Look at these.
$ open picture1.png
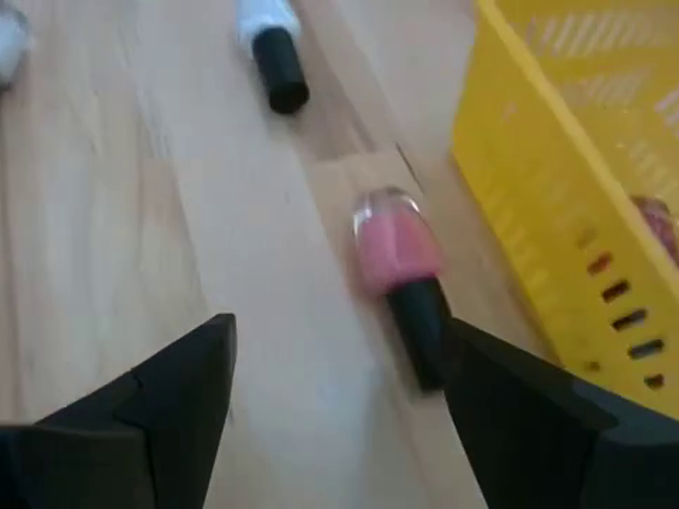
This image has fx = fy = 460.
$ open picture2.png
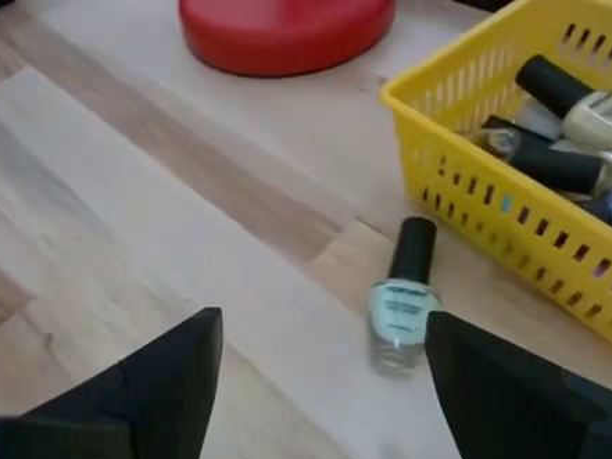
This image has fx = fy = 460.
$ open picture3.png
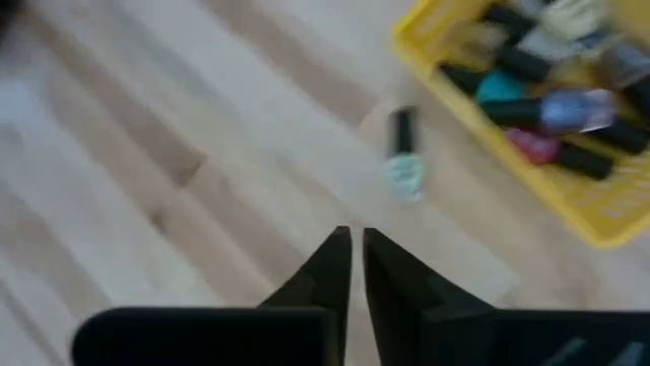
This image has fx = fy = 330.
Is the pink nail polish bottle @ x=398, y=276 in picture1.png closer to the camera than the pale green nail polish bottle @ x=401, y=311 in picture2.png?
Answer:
Yes.
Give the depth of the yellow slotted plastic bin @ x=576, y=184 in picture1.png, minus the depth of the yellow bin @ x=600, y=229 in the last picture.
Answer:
-4.3 cm.
